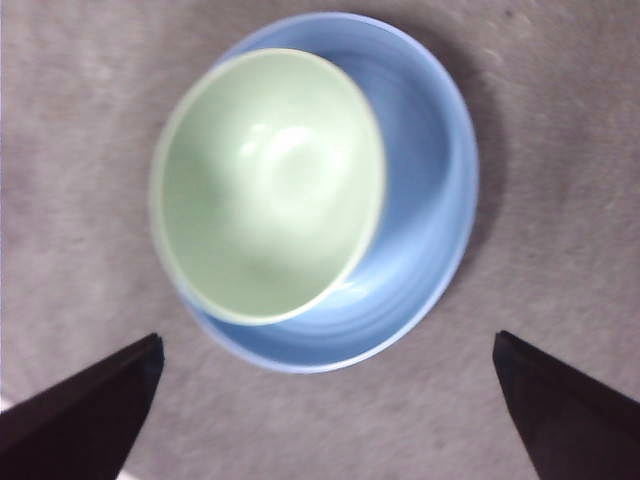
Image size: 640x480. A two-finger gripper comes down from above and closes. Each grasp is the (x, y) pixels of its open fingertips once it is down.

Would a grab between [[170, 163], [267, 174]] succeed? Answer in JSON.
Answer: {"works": true}

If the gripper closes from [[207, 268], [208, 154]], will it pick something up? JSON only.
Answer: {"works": false, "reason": "too_narrow"}

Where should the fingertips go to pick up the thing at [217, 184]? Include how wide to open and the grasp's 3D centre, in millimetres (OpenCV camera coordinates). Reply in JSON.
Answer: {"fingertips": [[264, 220], [266, 347]], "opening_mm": 73, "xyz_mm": [-36, 26, 260]}

